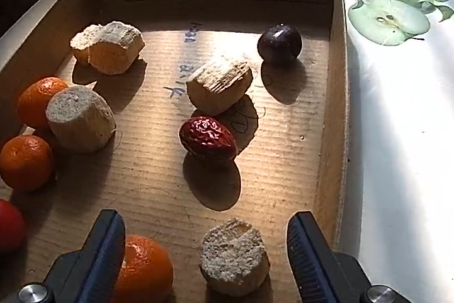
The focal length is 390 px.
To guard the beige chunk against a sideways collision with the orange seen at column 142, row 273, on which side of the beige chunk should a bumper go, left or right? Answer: left
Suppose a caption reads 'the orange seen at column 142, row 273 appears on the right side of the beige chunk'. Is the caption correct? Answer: no
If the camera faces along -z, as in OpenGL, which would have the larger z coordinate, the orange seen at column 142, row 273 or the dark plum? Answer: the orange
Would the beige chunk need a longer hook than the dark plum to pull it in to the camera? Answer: no
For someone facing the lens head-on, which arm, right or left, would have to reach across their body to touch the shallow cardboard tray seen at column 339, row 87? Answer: right
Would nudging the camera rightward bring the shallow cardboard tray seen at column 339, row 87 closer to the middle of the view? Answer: yes
